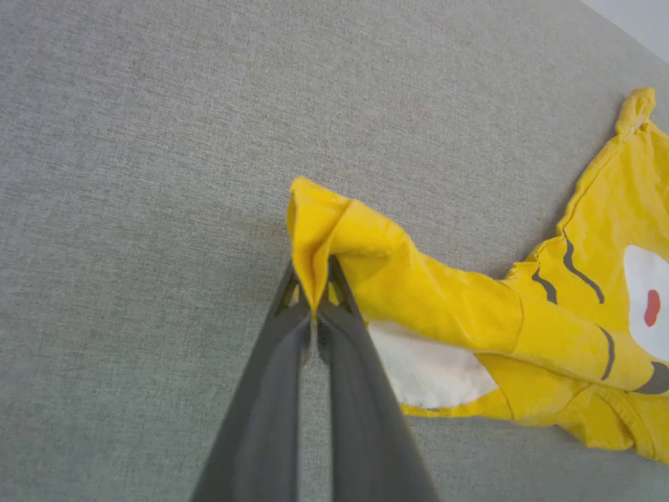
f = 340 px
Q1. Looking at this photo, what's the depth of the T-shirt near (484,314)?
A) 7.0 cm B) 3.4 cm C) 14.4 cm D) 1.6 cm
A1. C

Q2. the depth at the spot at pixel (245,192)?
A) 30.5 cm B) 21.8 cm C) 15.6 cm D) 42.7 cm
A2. C

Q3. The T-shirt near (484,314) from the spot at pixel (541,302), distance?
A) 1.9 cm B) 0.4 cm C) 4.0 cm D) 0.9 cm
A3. C

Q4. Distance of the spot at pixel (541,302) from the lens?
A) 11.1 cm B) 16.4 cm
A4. B

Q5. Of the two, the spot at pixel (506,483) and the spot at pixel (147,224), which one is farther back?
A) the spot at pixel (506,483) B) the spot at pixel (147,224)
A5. A

